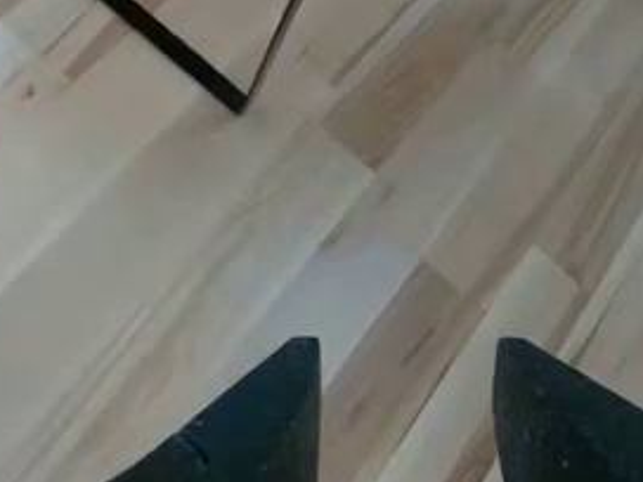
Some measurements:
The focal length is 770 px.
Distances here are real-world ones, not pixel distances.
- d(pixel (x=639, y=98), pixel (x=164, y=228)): 0.295 m
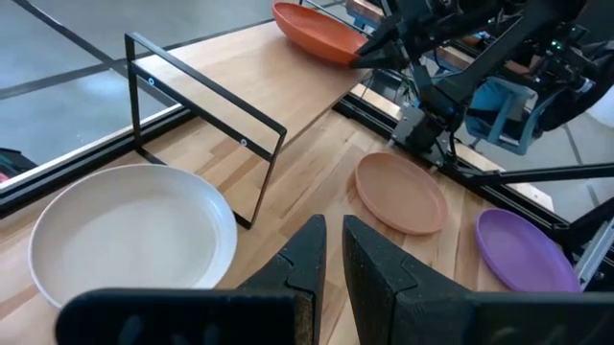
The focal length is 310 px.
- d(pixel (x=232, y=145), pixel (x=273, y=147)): 0.219 m
